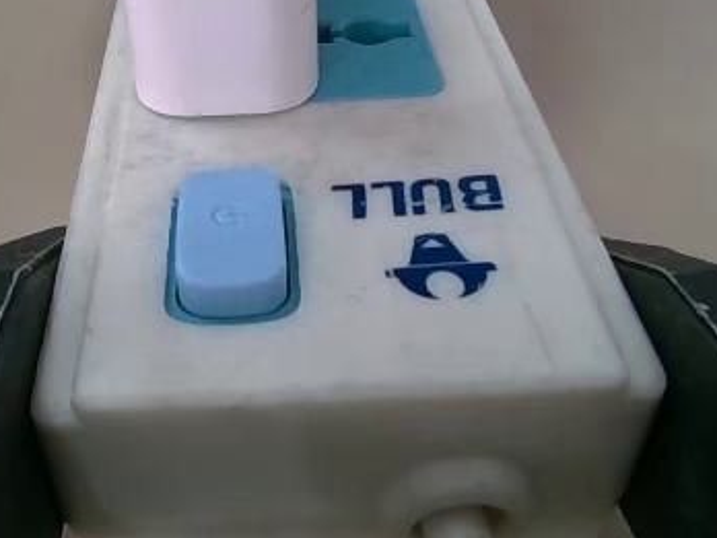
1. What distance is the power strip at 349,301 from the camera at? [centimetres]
approx. 7.7 centimetres
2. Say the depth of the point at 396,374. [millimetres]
approx. 72 millimetres
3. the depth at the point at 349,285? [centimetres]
approx. 7.8 centimetres
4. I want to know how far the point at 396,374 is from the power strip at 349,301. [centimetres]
approx. 0.9 centimetres
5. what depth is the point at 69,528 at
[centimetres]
approx. 7.7 centimetres
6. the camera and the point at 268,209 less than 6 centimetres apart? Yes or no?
no
